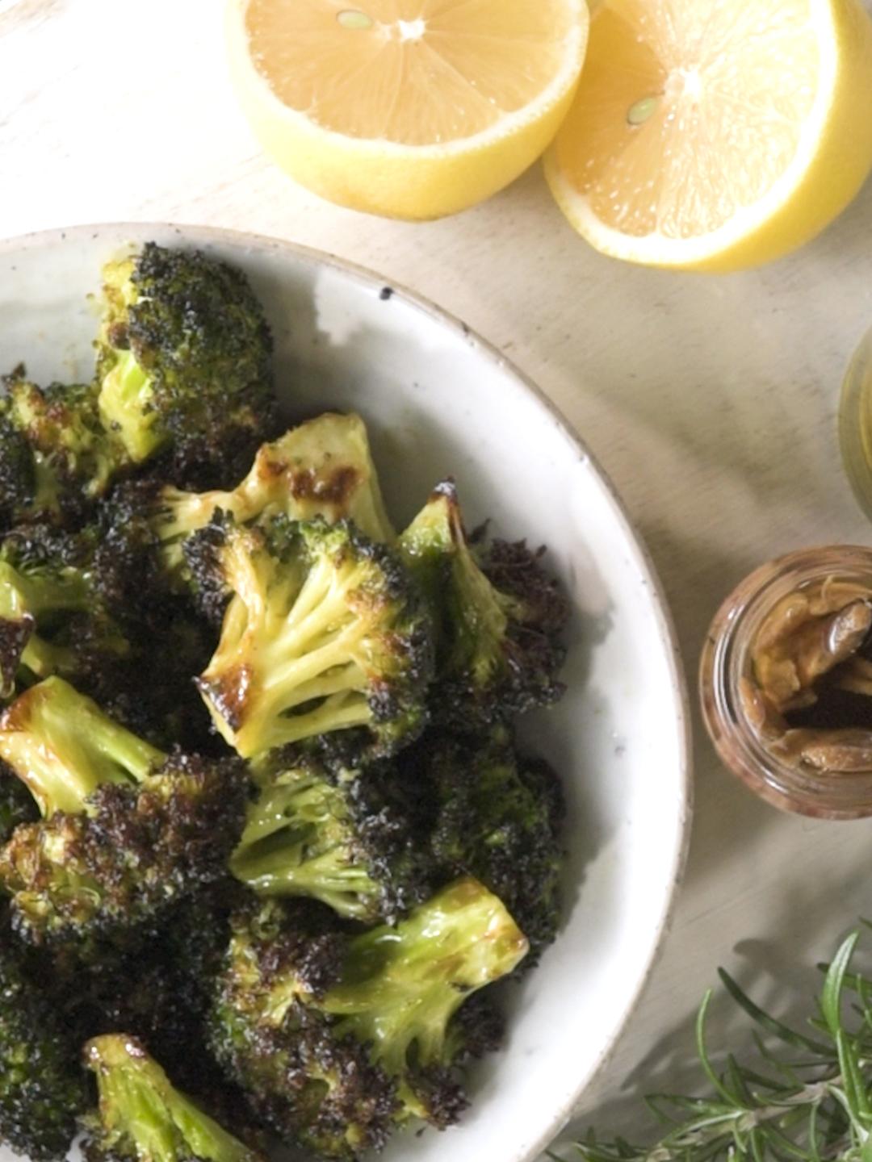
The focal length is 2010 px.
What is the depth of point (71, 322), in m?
0.391
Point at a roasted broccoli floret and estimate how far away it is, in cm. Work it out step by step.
Position in the image: (359, 1016)
Edges: (234, 1076), (522, 937)
Span in the image = sqrt((522 - 234)^2 + (1076 - 937)^2) = 320 px
Real span: about 6.0 cm
Depth = focal length * real span / span in the image = 2010 * 6.0 / 320 = 37.7 cm
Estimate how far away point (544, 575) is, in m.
0.387
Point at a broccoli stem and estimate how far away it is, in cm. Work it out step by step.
Position in the image: (423, 973)
Edges: (340, 1035), (500, 903)
Span in the image = sqrt((500 - 340)^2 + (1035 - 903)^2) = 207 px
Real span: about 3.9 cm
Depth = focal length * real span / span in the image = 2010 * 3.9 / 207 = 37.9 cm
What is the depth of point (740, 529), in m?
0.410
